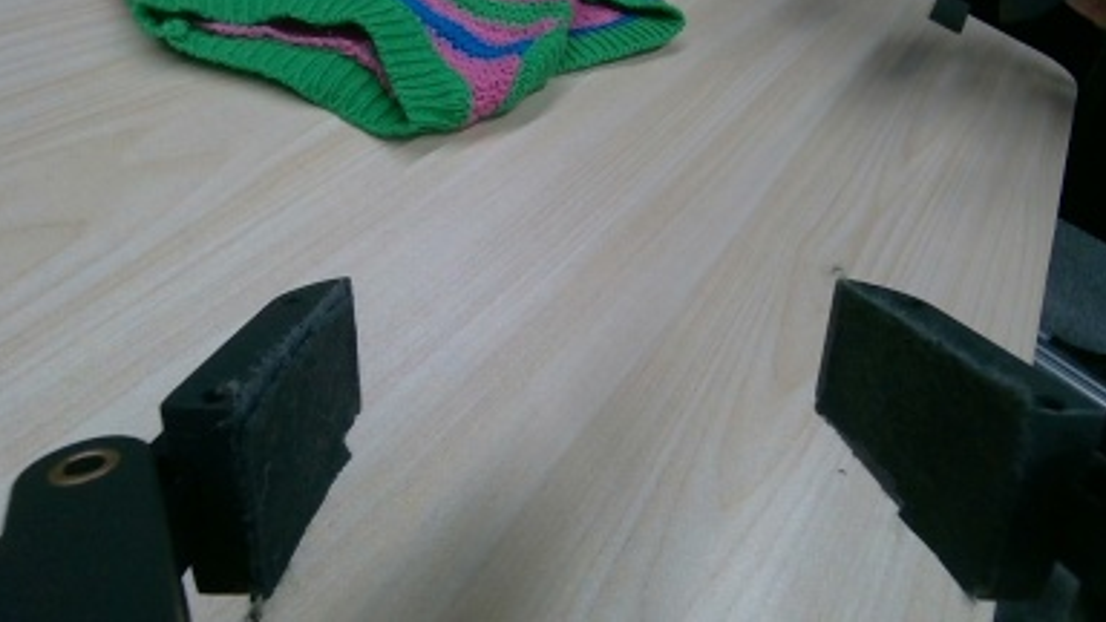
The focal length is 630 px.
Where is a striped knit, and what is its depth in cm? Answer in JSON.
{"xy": [416, 24], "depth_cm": 21.2}
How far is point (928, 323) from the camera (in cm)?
7.7
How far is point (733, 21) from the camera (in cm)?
31.1
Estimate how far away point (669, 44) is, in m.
0.28
